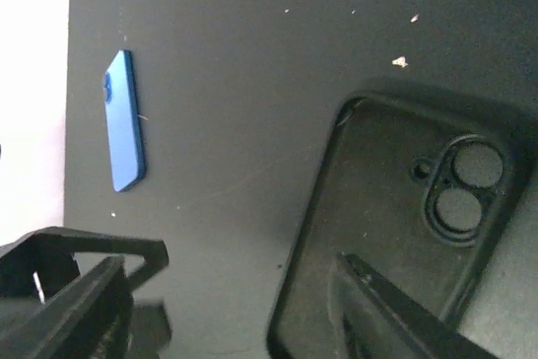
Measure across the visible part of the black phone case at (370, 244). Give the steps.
Actual span ≈ 8.0 cm
Opposite edges: (302, 221), (477, 280)
Span in the image = √((477 − 302)² + (280 − 221)²) = 185 px
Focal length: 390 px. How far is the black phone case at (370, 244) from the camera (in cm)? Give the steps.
Depth = focal length × actual span ÷ span in the image = 390 × 8.0 ÷ 185 = 16.9 cm
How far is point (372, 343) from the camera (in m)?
0.07
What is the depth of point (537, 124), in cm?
12.4
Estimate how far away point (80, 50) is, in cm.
59.2
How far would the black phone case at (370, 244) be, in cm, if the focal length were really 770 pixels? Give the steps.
Depth = focal length × actual span ÷ span in the image = 770 × 8.0 ÷ 185 = 33.3 cm
